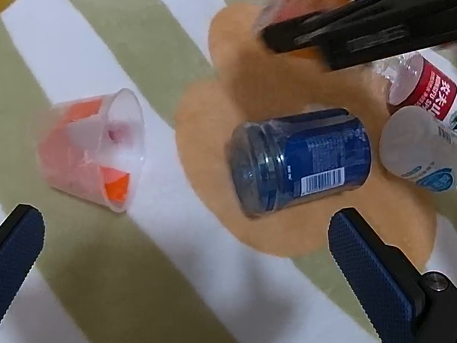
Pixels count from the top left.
Query: Which is horizontally closer to the left edge of the image, the blue-labelled bottle located at [297, 155] or the red-labelled bottle located at [428, 89]? Answer in JSON.
Result: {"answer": "the blue-labelled bottle"}
Query: To push the blue-labelled bottle located at [297, 155] closer to the red-labelled bottle located at [428, 89], which way in the camera image should the gripper shove it, left or right? Answer in JSON.
Result: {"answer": "right"}
Query: If the photo is cropped starting at the lower edge, would the blue-labelled bottle located at [297, 155] be removed before the red-labelled bottle located at [428, 89]? Answer in JSON.
Result: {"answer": "yes"}
Query: To spot the white container located at [423, 145] near the beginning of an edge-to-edge sweep of the photo, should the sweep begin at the left or right edge? Answer in JSON.
Result: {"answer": "right"}
